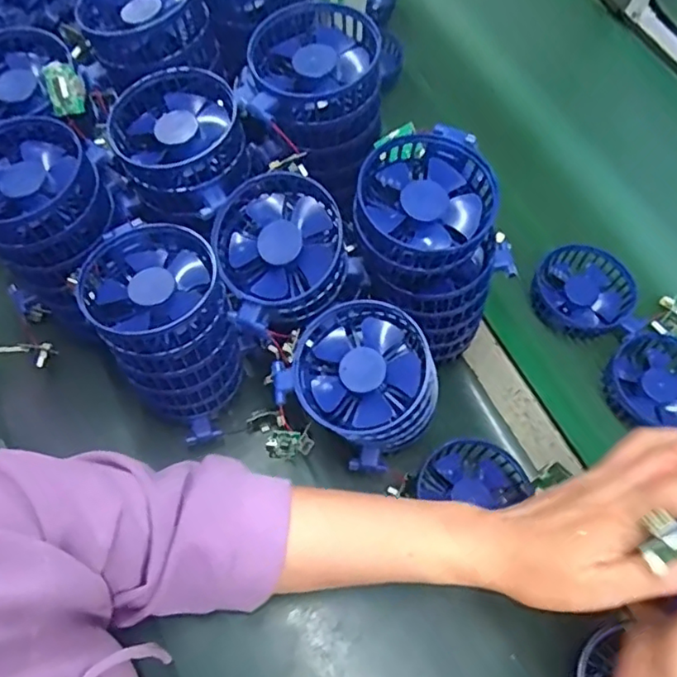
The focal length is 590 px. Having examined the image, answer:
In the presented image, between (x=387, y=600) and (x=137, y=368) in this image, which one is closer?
(x=137, y=368)

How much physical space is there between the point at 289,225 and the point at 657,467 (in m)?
0.266

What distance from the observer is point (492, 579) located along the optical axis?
13.09 inches

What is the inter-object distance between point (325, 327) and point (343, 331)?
0.043ft

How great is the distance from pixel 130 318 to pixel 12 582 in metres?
0.188

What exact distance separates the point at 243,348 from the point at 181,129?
0.166m

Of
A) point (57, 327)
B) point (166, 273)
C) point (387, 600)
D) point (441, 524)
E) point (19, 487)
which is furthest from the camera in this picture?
point (57, 327)

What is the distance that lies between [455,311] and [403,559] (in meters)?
0.178

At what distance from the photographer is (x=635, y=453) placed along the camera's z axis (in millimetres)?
343

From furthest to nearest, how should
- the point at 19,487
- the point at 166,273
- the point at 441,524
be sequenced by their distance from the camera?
the point at 166,273, the point at 441,524, the point at 19,487

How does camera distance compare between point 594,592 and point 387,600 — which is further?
point 387,600

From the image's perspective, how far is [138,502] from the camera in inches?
12.66

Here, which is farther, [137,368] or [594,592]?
[137,368]

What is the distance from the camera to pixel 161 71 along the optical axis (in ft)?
1.404

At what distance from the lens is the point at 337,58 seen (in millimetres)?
420

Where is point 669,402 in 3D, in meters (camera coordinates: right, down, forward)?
(0.276, 0.054, 0.504)

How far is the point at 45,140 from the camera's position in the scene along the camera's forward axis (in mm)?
410

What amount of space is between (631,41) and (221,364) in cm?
69.6

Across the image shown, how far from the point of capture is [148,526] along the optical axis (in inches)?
12.64

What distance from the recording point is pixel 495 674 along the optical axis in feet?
1.320

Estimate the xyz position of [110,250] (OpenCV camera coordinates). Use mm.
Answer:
(-154, -59, 393)

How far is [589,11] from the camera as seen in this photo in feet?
2.655

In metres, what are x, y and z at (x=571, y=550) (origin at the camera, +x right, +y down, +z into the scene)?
(0.125, 0.114, 0.315)
